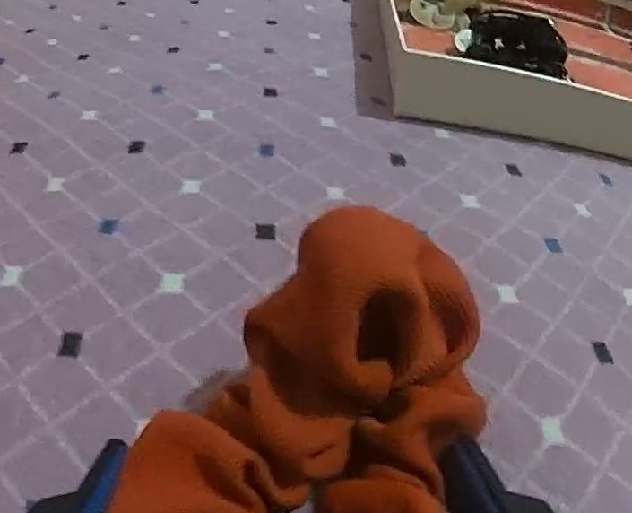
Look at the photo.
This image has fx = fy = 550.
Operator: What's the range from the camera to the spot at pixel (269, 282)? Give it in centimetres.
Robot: Approximately 17.0 centimetres.
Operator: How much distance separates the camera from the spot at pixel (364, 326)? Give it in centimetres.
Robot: Approximately 9.3 centimetres.
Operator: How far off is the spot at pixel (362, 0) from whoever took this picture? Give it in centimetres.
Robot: Approximately 37.5 centimetres.
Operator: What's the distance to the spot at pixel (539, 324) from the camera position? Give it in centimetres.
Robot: Approximately 16.8 centimetres.
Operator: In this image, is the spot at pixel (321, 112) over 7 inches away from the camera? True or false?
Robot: True.
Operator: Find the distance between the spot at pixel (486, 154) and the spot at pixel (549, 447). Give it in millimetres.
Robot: Approximately 144 millimetres.
